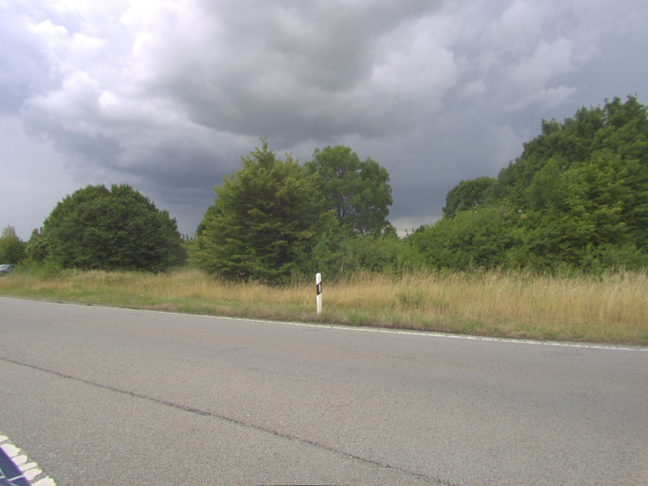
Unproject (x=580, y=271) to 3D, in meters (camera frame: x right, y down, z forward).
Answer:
(10.22, 1.11, 16.68)

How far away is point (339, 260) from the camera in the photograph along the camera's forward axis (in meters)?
17.0

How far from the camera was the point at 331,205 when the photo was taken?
76.9ft

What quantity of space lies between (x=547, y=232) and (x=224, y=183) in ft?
50.6

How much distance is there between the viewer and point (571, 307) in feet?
31.1

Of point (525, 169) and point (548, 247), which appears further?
point (525, 169)

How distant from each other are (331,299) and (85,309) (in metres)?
7.31

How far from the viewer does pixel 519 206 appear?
21.4 metres

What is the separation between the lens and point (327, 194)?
24.1 meters

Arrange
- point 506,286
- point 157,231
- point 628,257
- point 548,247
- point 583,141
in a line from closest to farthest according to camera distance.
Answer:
1. point 506,286
2. point 628,257
3. point 548,247
4. point 583,141
5. point 157,231

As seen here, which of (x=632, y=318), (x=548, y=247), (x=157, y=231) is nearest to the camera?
(x=632, y=318)

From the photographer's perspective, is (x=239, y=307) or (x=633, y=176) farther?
(x=633, y=176)

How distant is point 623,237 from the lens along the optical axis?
1910 cm

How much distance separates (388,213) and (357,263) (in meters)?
9.61

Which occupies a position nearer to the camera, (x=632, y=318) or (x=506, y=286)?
(x=632, y=318)

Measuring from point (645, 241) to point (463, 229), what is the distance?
26.4 ft

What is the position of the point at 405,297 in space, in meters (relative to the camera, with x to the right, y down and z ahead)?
(2.15, 1.39, 10.85)

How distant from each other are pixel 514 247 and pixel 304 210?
995 cm

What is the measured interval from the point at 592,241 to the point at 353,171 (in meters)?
13.2

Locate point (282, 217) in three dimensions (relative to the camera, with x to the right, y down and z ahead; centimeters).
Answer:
(-222, -130, 2106)

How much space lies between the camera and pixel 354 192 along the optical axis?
23.7 m

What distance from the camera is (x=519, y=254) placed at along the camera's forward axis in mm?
18686

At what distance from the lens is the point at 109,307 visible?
1254cm
